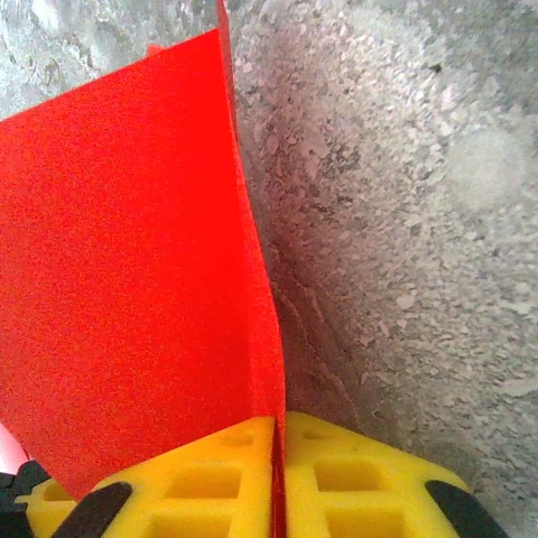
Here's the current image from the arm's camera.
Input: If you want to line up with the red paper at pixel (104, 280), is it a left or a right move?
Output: Left.
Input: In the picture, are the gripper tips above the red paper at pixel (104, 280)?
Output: No.
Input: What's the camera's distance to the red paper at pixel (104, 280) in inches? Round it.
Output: Approx. 4 in.
